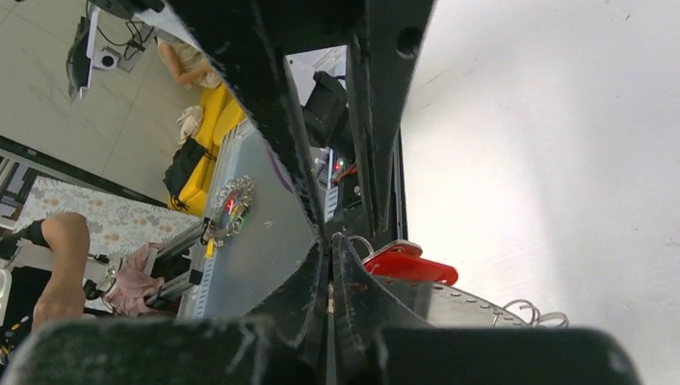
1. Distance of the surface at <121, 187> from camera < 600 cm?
Yes
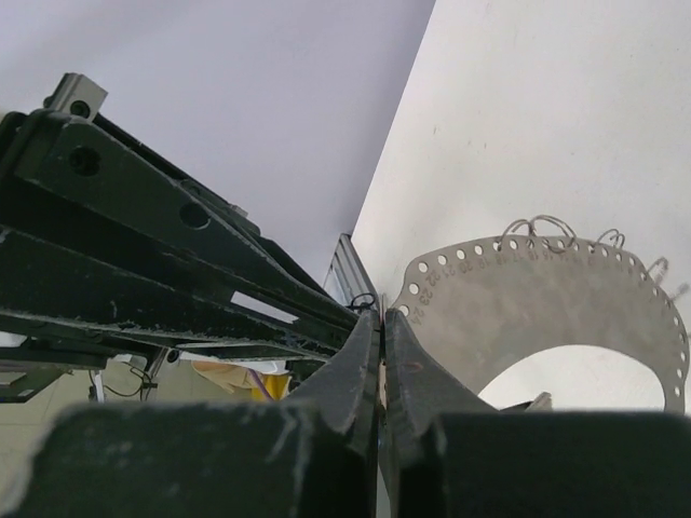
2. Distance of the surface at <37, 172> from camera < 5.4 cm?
No
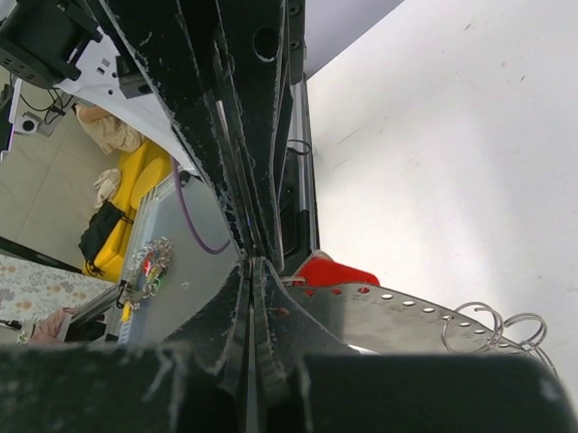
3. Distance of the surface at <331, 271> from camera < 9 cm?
No
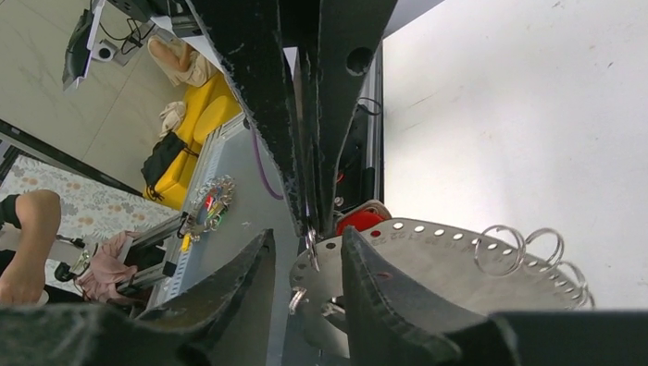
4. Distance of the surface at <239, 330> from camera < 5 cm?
No
